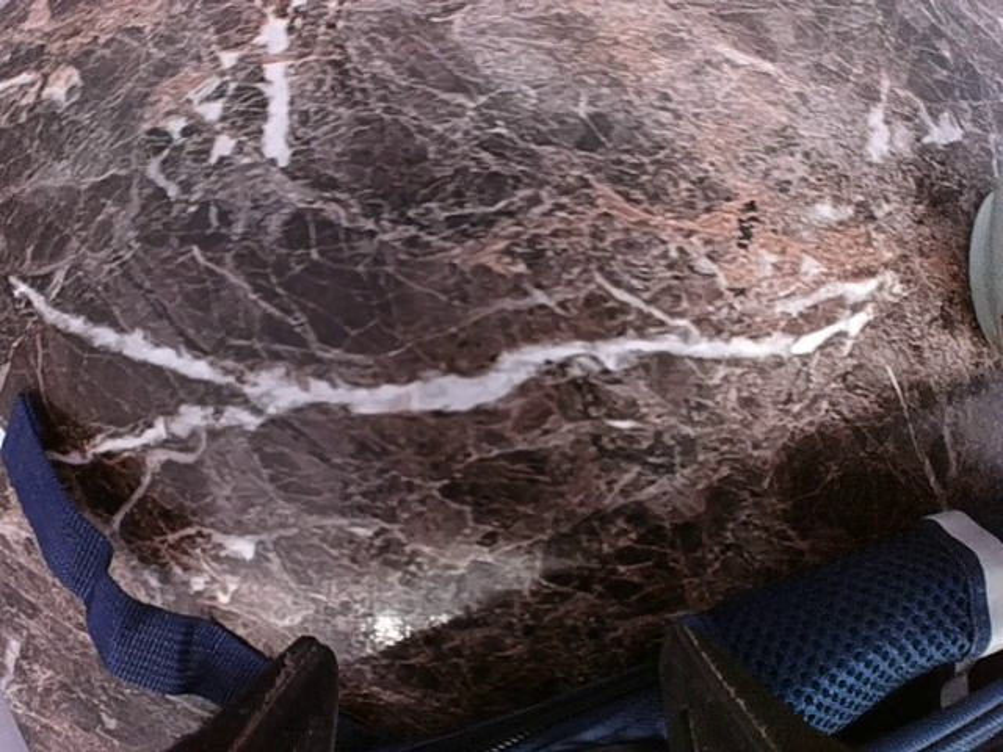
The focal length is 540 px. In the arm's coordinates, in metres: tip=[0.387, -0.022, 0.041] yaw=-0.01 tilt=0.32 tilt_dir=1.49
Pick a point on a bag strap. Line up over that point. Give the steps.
Bag strap: at (79, 580)
Where the gripper would land: (497, 598)
Offset right in the picture ≈ -0.107 m
Offset up in the picture ≈ 0.004 m
Picture right, in the arm's axes = (cos(yaw), sin(yaw)) = (cos(-0.01), sin(-0.01)) = (1.000, -0.010)
Picture up, in the arm's axes = (-sin(yaw), cos(yaw)) = (0.010, 1.000)
Move = offset right × picture right + offset up × picture up = -0.107 × (1.000, -0.010) + 0.004 × (0.010, 1.000) = (-0.107, 0.005) m
New position = tip + move = (0.387, -0.022) + (-0.107, 0.005) = (0.280, -0.017) m
Distance to move = √((-0.107)² + 0.005²) = 0.107 m
Lined up before moving (within 0.02 m)? 0.107 ≥ 0.02, so no
